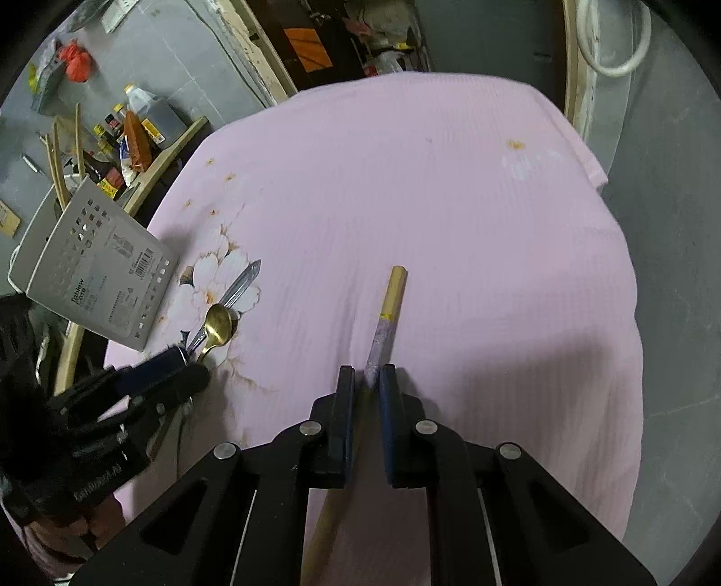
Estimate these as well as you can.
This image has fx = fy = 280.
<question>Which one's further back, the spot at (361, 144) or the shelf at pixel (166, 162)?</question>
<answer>the shelf at pixel (166, 162)</answer>
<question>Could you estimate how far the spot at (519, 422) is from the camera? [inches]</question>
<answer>3.6 in</answer>
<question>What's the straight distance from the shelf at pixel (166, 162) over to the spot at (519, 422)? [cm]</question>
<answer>75.5 cm</answer>
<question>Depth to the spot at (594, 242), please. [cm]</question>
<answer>10.7 cm</answer>
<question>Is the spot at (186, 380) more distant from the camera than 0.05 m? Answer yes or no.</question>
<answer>yes</answer>
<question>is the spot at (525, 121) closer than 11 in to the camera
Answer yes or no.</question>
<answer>yes</answer>
